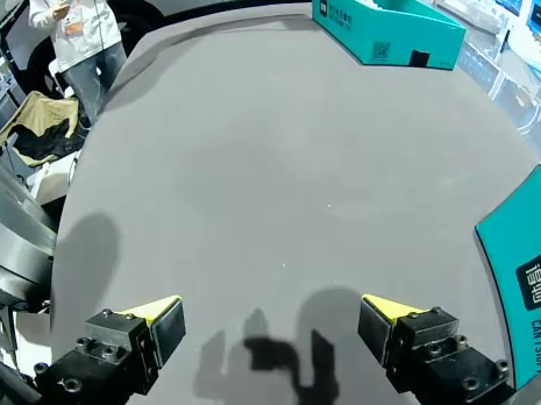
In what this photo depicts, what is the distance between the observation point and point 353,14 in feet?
1.340

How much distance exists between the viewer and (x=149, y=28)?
1808 mm

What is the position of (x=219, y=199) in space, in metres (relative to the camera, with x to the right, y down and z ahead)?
(-0.063, -0.004, 0.300)

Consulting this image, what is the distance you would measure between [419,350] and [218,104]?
433 millimetres

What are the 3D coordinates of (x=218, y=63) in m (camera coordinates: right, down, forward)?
(-0.119, -0.320, 0.493)

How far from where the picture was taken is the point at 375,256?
0.808ft

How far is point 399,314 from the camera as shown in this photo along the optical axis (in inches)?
3.10

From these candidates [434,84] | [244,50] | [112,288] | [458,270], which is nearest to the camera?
[458,270]

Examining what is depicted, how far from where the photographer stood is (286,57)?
48.2cm

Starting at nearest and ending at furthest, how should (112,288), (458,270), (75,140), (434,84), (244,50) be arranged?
(458,270), (112,288), (434,84), (244,50), (75,140)

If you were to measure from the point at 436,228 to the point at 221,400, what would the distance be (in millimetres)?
311

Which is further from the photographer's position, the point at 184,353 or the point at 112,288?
the point at 112,288

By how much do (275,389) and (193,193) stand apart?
24.8 cm

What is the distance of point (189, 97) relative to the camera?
1.405 ft

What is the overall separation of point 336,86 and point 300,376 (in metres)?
0.448

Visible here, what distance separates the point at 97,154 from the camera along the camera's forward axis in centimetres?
37.7

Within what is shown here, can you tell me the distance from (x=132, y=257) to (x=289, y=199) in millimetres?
209

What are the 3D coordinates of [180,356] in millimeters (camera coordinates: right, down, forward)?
(-93, 158, 206)

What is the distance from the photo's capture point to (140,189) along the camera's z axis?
0.322 metres

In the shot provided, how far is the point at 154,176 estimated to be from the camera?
1.084 ft

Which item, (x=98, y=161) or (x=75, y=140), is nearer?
(x=98, y=161)

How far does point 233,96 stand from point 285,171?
0.661ft

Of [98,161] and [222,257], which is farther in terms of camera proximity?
[98,161]
